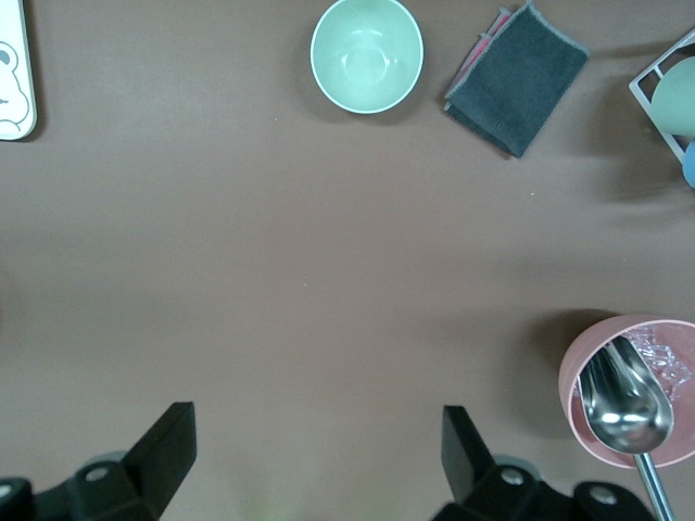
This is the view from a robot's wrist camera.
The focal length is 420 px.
Prompt: Depth to the spot at 24,240, please. No need to be exact.
Response: 55 cm.

Prompt: Give me the depth of the spot at 550,337. No need to be exact.
Response: Estimated at 57 cm.

Prompt: Can you measure the spot at 494,330 to the spot at 24,240? No need to be exact.
Response: Straight line: 64 cm.

Prompt: For this image, determine the depth of the spot at 494,330. No need to be exact.
Response: Around 57 cm.

Prompt: What is the Euclidean distance between the spot at 675,178 and the spot at 649,45? No need to be exact.
Response: I'd say 16 cm.

